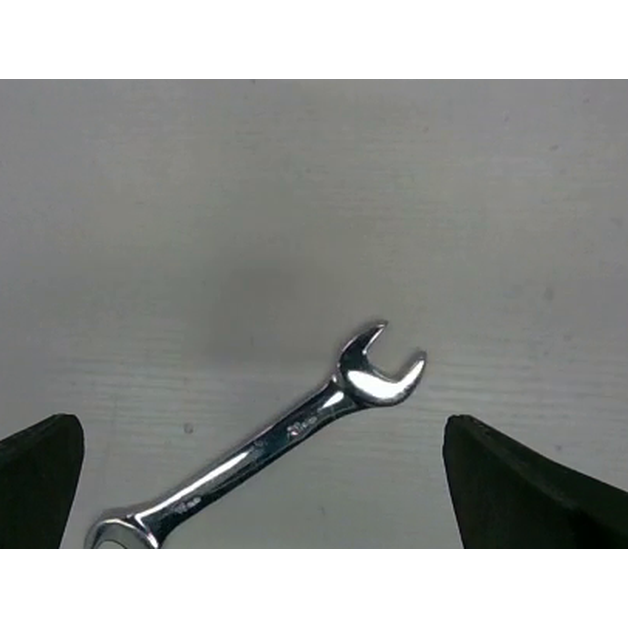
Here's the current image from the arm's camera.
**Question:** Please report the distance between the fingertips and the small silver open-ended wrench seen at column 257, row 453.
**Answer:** 111 mm

